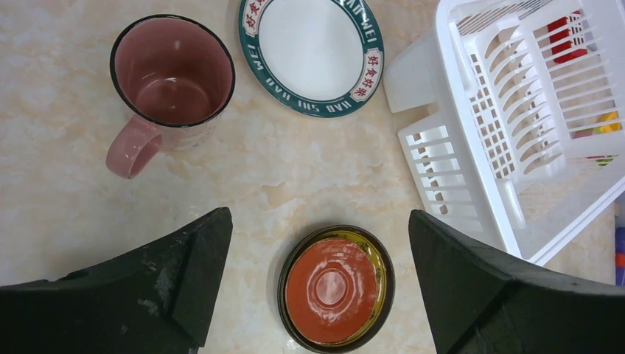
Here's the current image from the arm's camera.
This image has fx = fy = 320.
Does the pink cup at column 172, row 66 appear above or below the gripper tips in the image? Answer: Above
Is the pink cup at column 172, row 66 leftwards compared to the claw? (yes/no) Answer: Yes
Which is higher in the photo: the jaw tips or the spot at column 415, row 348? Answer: The jaw tips
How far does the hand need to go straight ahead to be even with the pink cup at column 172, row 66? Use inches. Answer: ~8.1 inches
